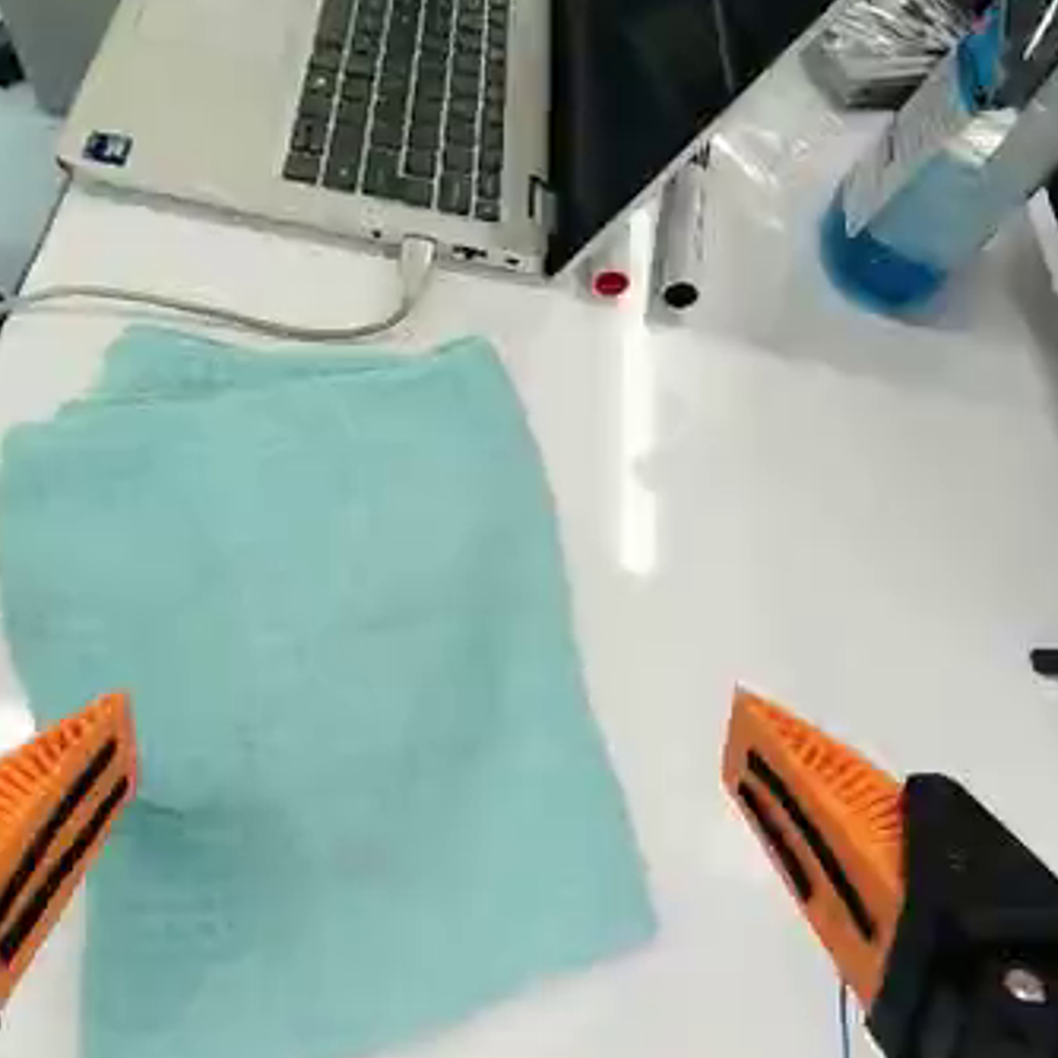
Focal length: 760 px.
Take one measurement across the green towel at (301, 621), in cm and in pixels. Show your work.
True span ≈ 24.7 cm
Edges: (253, 351), (378, 1049)
Span in the image = √((378 - 253)² + (1049 - 351)²) = 709 px
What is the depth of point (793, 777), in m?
0.149
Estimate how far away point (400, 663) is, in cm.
24.5
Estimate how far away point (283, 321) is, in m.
0.325
